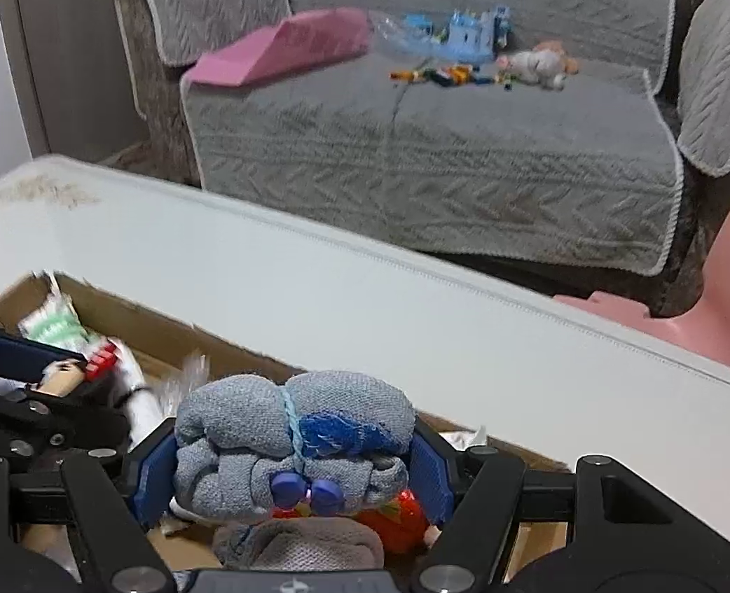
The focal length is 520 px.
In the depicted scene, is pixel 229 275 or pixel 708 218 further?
pixel 708 218

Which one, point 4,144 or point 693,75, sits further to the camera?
point 4,144

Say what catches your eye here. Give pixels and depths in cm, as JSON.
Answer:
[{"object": "sock roll", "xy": [293, 447], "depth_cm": 12.0}]

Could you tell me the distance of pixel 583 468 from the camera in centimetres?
8.9

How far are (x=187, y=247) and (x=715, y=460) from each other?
40.0cm

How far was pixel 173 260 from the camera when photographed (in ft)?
1.249

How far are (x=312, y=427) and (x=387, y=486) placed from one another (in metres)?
0.024

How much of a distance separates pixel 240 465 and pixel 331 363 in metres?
0.181

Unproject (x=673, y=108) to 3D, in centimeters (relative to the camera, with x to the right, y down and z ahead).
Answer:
(78.0, -46.1, 107.1)

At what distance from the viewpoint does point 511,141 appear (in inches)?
35.18

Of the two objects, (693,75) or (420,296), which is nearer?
(420,296)

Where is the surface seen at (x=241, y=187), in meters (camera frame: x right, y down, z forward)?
(-0.304, -0.272, 1.258)

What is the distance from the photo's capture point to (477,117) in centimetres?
93.3

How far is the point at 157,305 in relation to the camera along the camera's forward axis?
0.339 metres

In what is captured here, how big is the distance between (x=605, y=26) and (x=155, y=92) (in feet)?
4.001

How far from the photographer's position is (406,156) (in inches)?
39.58

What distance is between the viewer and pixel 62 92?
4.892 feet

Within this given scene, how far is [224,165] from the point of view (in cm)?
124.3
